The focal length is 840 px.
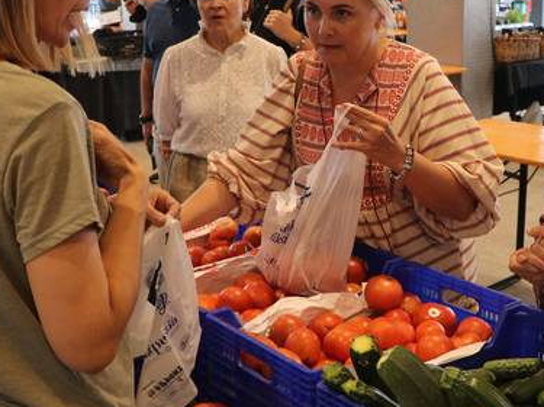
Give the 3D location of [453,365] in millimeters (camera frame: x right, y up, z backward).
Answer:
(329, -295, -1503)

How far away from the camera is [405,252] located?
2061 mm

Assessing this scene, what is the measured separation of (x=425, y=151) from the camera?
195cm

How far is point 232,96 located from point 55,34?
219 centimetres

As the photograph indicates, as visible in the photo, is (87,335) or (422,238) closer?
(87,335)

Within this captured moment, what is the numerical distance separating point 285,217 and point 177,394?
0.58 m

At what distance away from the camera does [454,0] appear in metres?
6.39

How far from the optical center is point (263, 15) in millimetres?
3815

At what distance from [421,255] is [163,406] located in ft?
2.82

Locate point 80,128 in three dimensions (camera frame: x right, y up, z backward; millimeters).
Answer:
(-225, 90, -1019)

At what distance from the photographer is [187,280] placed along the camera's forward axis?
4.65 feet

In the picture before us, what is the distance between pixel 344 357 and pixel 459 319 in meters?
0.31

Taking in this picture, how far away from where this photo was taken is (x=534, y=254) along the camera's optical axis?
158cm

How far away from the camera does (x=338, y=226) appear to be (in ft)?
6.11

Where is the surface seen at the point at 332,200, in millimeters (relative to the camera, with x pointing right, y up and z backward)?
(135, 6, -1854)

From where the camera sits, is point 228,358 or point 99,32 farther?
point 99,32

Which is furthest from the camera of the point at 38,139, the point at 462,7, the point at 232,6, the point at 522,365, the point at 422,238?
the point at 462,7

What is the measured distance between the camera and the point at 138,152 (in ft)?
25.3

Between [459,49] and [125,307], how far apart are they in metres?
5.88

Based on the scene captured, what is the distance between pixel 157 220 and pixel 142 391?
28 centimetres

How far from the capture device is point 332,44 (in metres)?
1.97

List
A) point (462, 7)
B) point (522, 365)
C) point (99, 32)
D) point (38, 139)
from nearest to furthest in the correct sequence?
point (38, 139) → point (522, 365) → point (462, 7) → point (99, 32)

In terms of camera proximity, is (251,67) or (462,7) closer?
(251,67)
